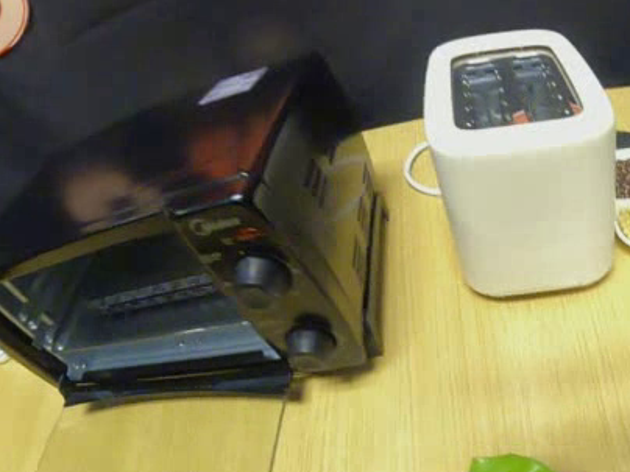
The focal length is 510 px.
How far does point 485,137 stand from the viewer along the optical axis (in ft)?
0.917

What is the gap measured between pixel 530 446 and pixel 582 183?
7.52 inches

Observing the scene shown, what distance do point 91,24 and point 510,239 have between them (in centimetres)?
71.4

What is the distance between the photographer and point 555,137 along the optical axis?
265mm

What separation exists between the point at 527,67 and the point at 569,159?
0.392 ft

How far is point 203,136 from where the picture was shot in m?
0.337

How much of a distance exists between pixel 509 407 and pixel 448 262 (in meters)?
0.155

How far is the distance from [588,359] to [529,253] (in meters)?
0.093

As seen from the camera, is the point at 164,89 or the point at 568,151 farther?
the point at 164,89

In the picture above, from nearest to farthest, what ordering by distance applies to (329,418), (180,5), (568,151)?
(568,151)
(329,418)
(180,5)

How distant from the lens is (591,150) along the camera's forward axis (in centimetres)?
26.5

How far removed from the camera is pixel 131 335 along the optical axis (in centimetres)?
45.4

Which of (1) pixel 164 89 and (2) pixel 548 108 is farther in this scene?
(1) pixel 164 89

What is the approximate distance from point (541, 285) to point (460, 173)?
12.0 cm

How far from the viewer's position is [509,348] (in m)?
0.322

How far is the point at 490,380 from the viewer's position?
0.309m

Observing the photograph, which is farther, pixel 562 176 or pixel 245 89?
pixel 245 89

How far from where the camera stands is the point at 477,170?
0.291 m

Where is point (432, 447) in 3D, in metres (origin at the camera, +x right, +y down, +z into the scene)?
(0.070, 0.154, 0.291)

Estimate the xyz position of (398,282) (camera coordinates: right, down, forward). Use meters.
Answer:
(0.067, 0.043, 0.409)

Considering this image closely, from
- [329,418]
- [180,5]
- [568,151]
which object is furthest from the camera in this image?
[180,5]

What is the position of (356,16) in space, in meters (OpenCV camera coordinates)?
(0.034, -0.325, 0.605)

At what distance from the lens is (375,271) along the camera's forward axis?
0.403m
